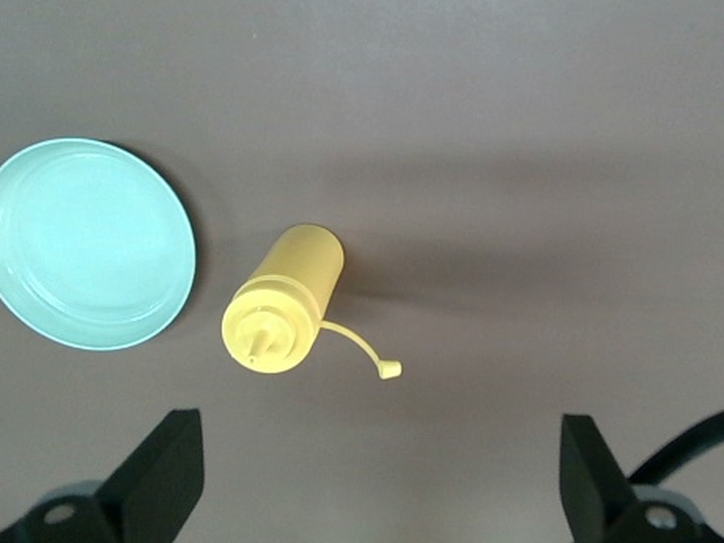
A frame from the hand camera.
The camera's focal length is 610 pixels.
Input: Do you know how wide the plate @ [85, 243] is?
Output: roughly 20.0cm
Input: Which of the two, the plate @ [85, 243] or the yellow squeeze bottle @ [271, 325], is further from the camera?
Output: The plate lies farther out.
